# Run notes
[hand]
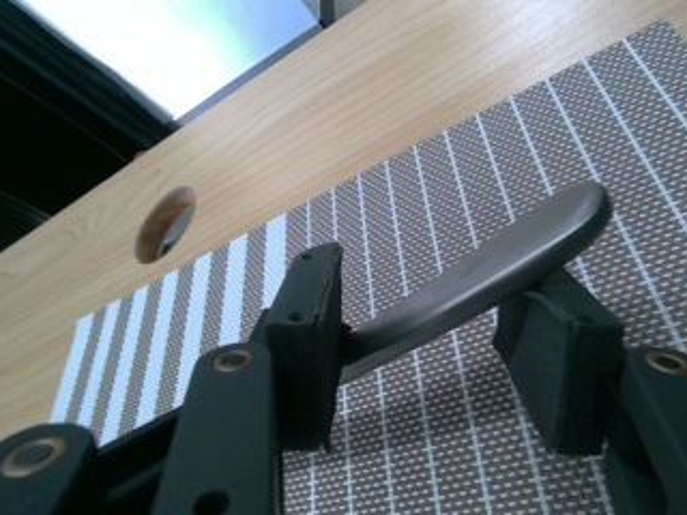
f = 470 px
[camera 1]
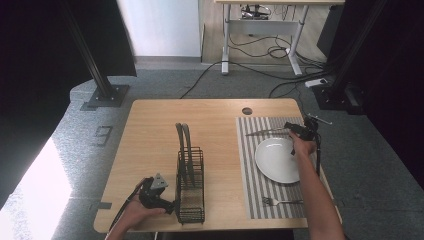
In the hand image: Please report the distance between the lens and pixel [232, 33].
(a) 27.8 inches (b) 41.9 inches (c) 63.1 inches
c
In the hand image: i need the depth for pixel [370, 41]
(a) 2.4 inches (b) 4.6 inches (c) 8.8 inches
c
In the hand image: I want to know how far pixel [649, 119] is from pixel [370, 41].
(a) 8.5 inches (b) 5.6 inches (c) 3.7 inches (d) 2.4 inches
b
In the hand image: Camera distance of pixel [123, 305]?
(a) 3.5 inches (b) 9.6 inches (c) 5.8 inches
b
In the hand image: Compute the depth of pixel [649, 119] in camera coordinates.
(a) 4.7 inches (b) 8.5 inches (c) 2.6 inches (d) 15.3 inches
a
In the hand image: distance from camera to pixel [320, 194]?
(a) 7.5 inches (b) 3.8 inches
a
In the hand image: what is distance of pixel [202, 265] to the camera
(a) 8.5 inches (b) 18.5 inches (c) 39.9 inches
a
